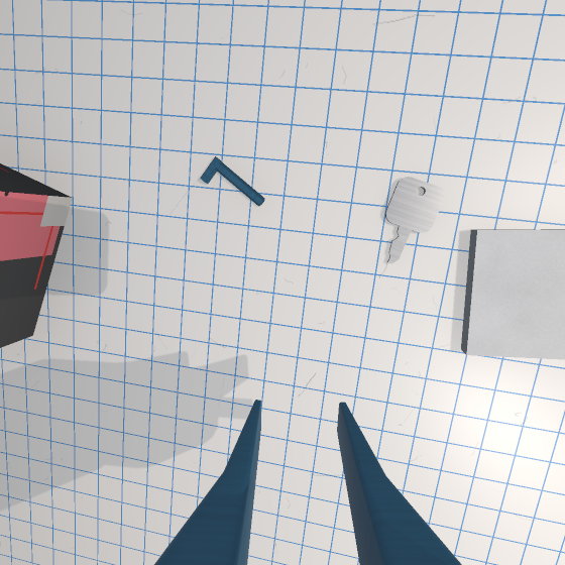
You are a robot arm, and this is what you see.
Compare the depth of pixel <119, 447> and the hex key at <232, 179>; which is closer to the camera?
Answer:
the hex key at <232, 179>
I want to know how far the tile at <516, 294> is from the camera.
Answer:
15.8cm
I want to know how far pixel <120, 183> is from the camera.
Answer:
18.6cm
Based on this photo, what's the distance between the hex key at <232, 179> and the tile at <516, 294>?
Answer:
14.4cm
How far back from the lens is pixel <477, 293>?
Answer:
16.0cm
